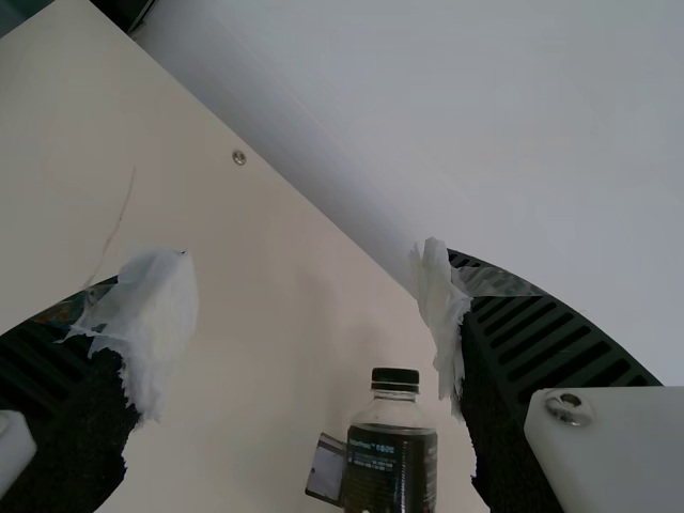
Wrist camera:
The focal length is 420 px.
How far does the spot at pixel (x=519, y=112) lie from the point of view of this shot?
about 35.1 cm

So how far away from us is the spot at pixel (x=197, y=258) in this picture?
about 31.7 cm

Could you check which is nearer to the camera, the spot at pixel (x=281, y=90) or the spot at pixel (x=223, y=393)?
the spot at pixel (x=223, y=393)

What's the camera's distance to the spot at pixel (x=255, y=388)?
about 33.4 cm

